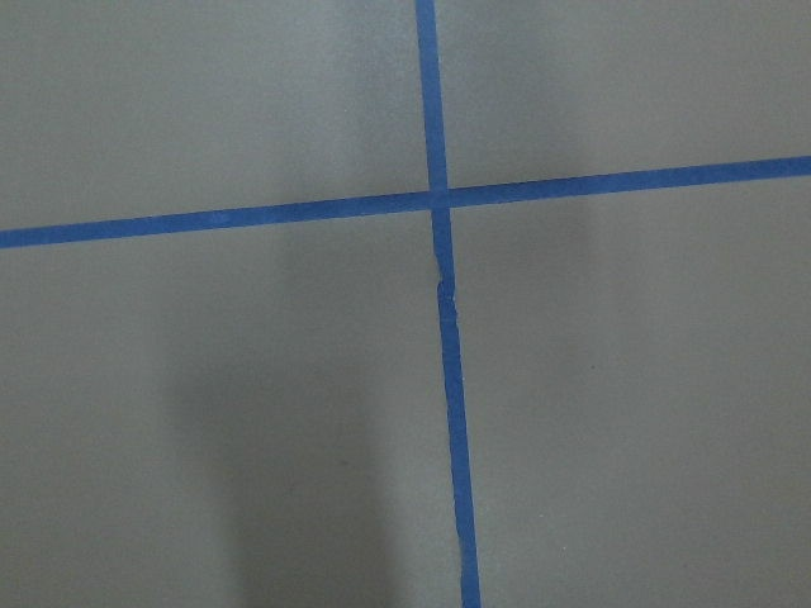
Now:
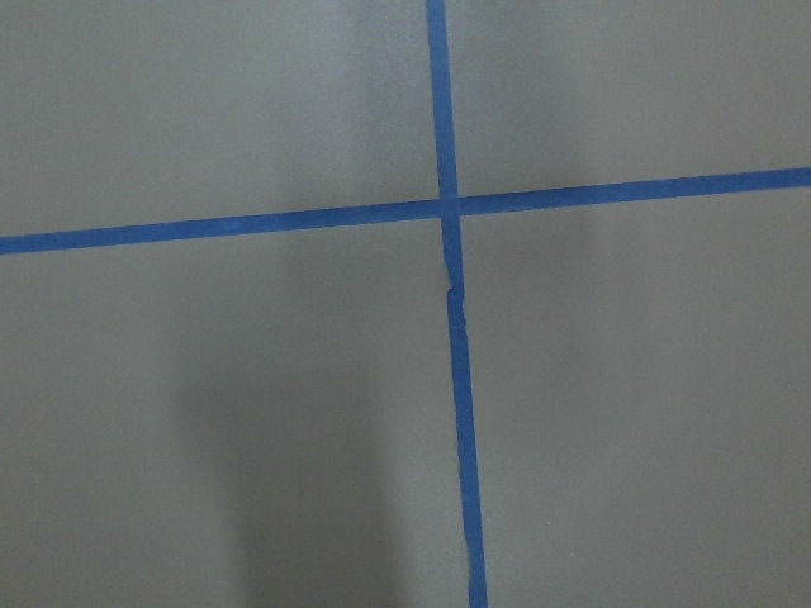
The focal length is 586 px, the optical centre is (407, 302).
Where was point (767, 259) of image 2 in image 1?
[760, 249]
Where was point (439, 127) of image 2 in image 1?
[428, 118]
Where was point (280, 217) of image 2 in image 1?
[269, 209]
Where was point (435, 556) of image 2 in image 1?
[427, 550]
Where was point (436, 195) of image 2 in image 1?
[426, 187]
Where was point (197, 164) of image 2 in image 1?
[185, 156]
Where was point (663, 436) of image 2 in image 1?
[656, 428]
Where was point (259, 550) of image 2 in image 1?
[250, 545]
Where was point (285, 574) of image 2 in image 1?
[276, 569]
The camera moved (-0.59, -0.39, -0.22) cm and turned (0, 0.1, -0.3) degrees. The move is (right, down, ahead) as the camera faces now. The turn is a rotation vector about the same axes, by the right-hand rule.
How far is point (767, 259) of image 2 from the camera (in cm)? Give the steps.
In image 1: (760, 249)
Lens distortion: small
Corrected for the turn = (760, 249) rotated by (0, -0.1, 0.3) degrees = (759, 251)
Parallax in x = 759 − 767 = -8 px, too small to triangulate
Depth ≈ 31.5 cm
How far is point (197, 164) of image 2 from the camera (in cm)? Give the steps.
In image 1: (185, 156)
Lens distortion: small
Corrected for the turn = (185, 156) rotated by (0, -0.1, 0.3) degrees = (185, 155)
Parallax in x = 185 − 197 = -12 px
Pixels from centre = 185 − 407 = -222 px
Depth = (focal length × move right − pixels from centre × move ahead) ÷ parallax = (586 × (-0.59) − (-222) × (-0.22)) ÷ (-12) = (-345.74 − 48.84) ÷ (-12) = -394.58 ÷ (-12) = 32.9 cm
